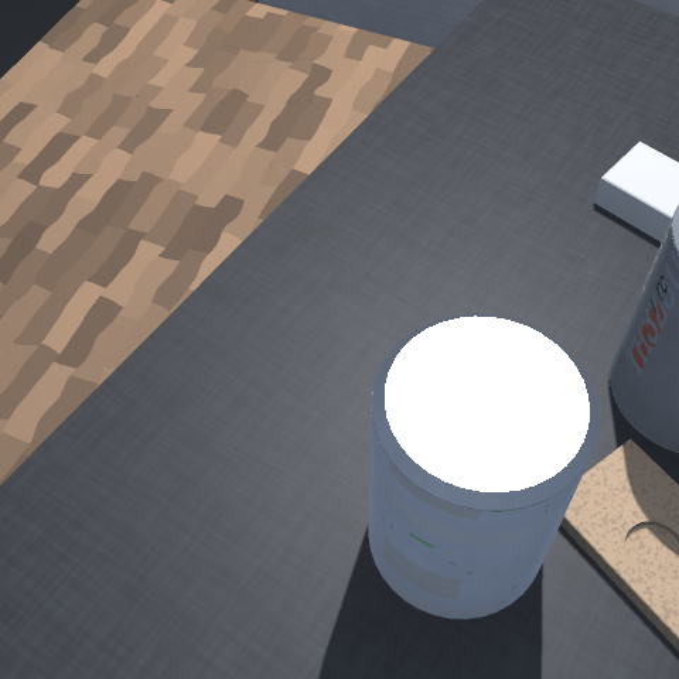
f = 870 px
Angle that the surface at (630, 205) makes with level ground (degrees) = 90
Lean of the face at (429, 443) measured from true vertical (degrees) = 90
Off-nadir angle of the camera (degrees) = 36
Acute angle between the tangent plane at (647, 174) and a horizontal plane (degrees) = 0
